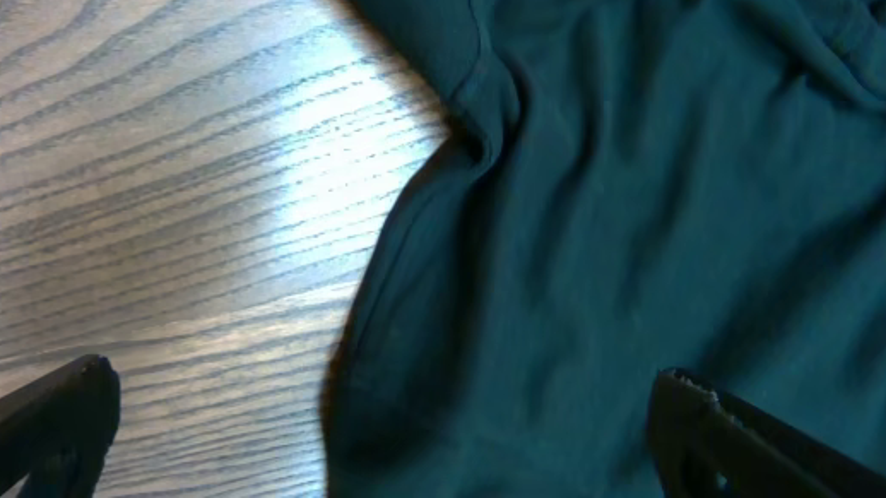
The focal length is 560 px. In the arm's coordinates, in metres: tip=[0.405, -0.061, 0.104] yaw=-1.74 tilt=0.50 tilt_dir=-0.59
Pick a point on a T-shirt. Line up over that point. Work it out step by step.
T-shirt: at (661, 216)
Going straight down, the gripper lands at: (316, 283)
Offset right in the picture ≈ 0.146 m
Offset up in the picture ≈ 0.024 m
Picture right, in the arm's axes = (cos(yaw), sin(yaw)) = (cos(-1.74), sin(-1.74)) = (-0.168, -0.986)
Picture up, in the arm's axes = (-sin(yaw), cos(yaw)) = (0.986, -0.168)
Move = offset right × picture right + offset up × picture up = 0.146 × (-0.168, -0.986) + 0.024 × (0.986, -0.168) = (-0.001, -0.148) m
Target = tip + move = (0.405, -0.061) + (-0.001, -0.148) = (0.404, -0.209) m
Distance to move = √((-0.001)² + (-0.148)²) = 0.148 m
Lined up before the move (within 0.02 m)? 0.148 ≥ 0.02, so no
